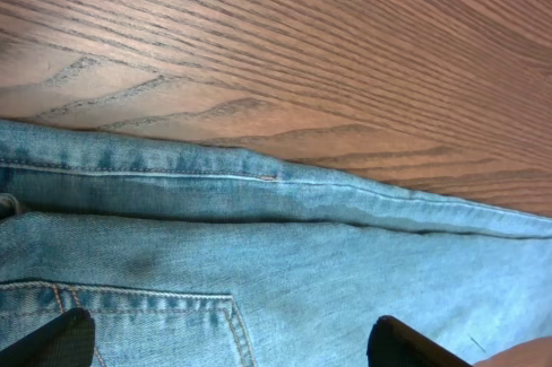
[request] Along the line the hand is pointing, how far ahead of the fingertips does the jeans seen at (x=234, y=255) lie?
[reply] Around 10.2 centimetres
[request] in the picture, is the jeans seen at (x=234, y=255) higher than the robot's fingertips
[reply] Yes
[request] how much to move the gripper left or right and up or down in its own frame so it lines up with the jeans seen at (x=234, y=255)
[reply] Right: 0.1 centimetres and down: 4.8 centimetres
